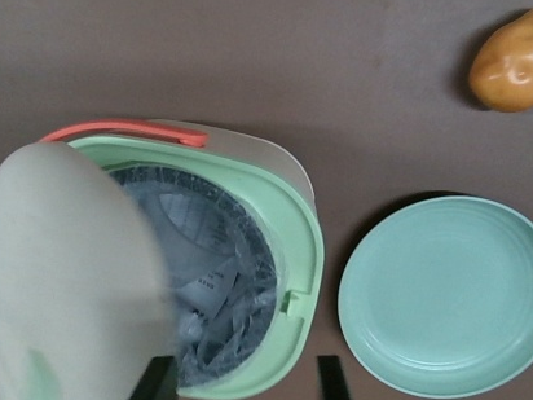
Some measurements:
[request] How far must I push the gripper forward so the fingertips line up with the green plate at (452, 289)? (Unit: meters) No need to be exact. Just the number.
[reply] 0.30
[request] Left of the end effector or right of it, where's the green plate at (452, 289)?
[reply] right
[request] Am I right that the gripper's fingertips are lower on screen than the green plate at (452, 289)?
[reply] yes
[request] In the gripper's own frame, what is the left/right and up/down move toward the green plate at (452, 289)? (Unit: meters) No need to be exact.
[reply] 0.17 to the right and 0.07 down
